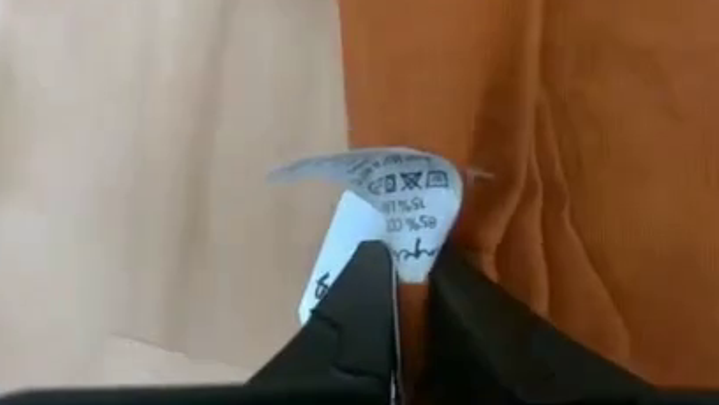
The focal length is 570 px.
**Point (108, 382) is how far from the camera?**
137mm.

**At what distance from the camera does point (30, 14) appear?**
138mm.

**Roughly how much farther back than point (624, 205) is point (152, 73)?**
24mm.

